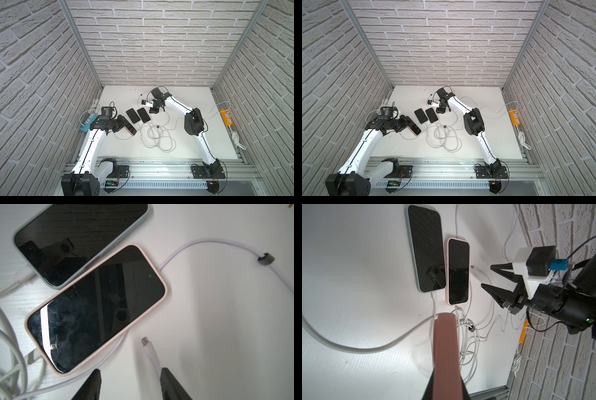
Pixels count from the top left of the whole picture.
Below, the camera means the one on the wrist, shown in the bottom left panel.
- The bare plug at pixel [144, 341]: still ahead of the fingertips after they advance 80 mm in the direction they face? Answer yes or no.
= no
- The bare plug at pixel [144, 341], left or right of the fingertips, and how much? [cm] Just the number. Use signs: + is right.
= 1.5
